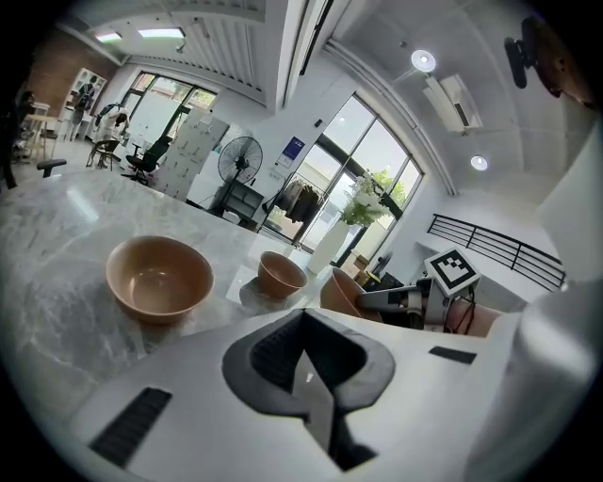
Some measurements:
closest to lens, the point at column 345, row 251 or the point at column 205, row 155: point at column 205, row 155
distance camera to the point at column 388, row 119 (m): 2.85
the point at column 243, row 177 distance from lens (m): 2.64
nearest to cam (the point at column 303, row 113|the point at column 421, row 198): point at column 303, row 113
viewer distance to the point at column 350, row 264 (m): 3.86
